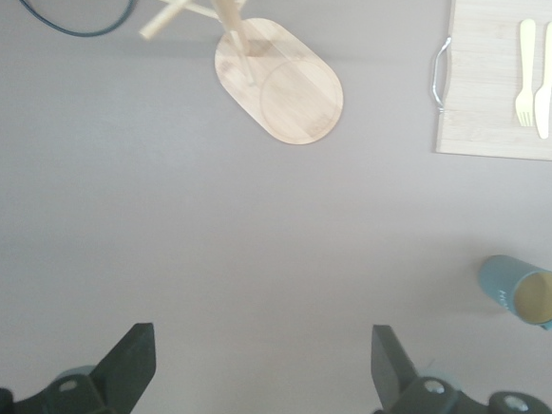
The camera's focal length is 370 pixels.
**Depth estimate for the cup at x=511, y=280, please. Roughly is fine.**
About 52 centimetres.

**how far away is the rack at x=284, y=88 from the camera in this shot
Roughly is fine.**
About 57 centimetres.

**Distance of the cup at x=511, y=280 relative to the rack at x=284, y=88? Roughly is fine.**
About 44 centimetres.

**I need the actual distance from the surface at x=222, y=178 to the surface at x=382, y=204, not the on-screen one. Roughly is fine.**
About 26 centimetres.

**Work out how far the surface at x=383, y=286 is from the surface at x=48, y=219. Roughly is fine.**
About 57 centimetres.

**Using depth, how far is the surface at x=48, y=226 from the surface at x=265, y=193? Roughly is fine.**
About 36 centimetres.

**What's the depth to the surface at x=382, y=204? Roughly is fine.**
About 60 centimetres.

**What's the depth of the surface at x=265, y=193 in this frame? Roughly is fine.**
About 60 centimetres.

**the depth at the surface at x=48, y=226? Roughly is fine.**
About 61 centimetres.

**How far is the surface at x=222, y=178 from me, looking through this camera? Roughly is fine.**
About 60 centimetres.

